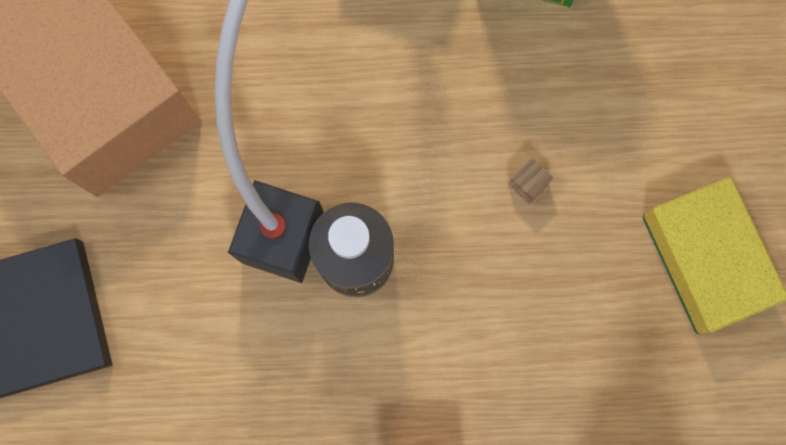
I want to know how far the cube at <530, 181> is from the sponge at <715, 257>.
Answer: About 167 millimeters, straight-line.
Could you estimate how far the cube at <530, 181> is from the camera?
Answer: Its depth is about 807 millimeters.
Given the bottle at <352, 248> and the surface at <327, 193>, return the one farther from the camera.
Answer: I think the surface at <327, 193>.
How far is the surface at <327, 193> located from the bottle at <352, 248>?
Answer: Estimated: 156 millimeters.
Where along the depth axis is the surface at <38, 286>, counting from the camera?
Answer: It's about 797 millimeters away.
What's the depth of the surface at <109, 147> in this frame?
Answer: Roughly 758 millimeters from the viewpoint.
